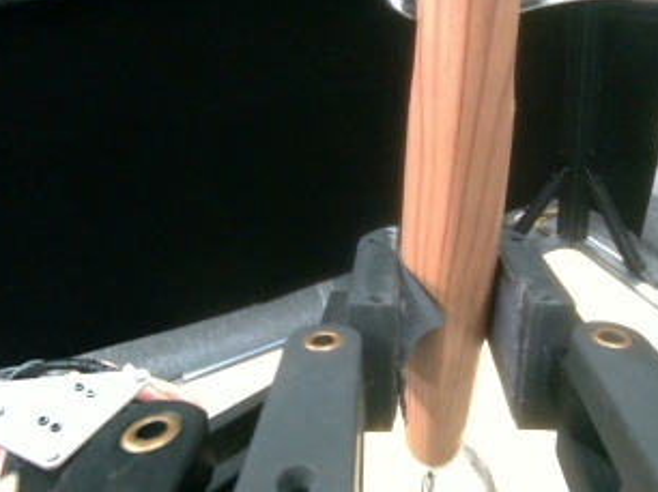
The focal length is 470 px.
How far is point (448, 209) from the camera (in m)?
0.080
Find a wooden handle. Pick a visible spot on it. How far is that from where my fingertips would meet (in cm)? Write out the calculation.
Where the fingertips would meet: pixel (436, 261), depth ≈ 11.2 cm
Wooden handle: pixel (461, 102), depth ≈ 7.2 cm
Ahead = object depth - fingertip depth = 7.2 - 11.2 = -4.0 cm
Right of the fingertips ≈ 0.1 cm
Down from the fingertips ≈ -2.7 cm
Total distance = √(ahead² + right² + down²) = √((-4.0)² + 0.1² + (-2.7)²) = 4.8 cm
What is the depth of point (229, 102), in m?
1.003
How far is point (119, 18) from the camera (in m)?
0.856
